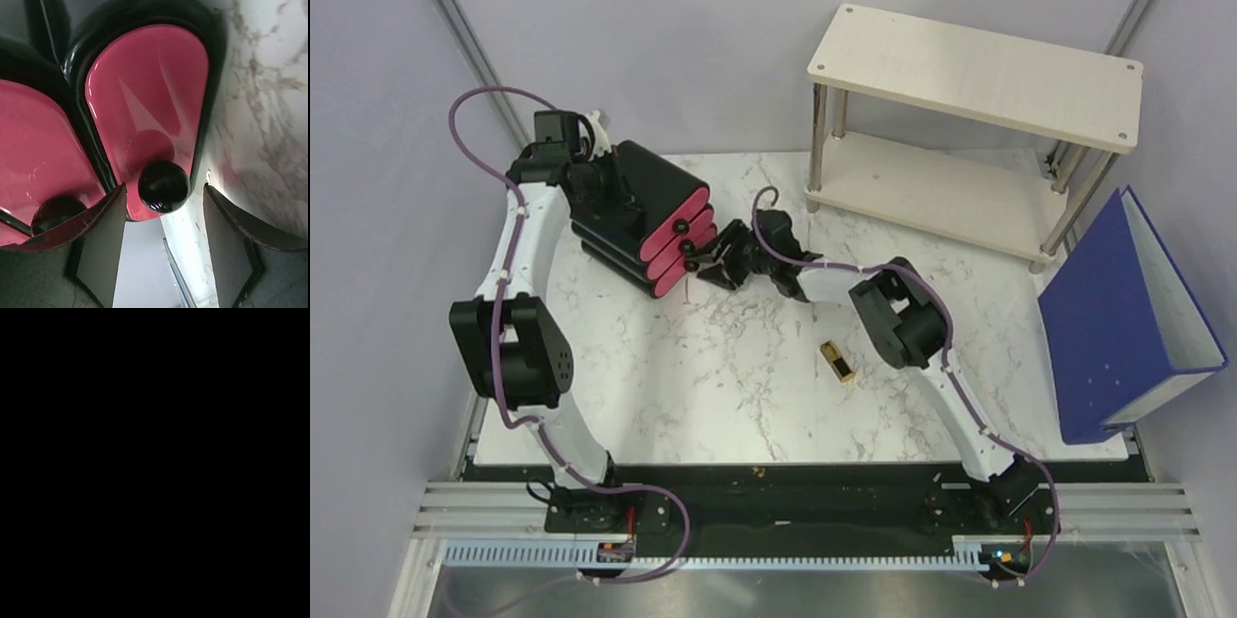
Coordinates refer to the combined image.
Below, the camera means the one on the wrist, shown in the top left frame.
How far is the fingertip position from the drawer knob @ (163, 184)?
approx. 14mm
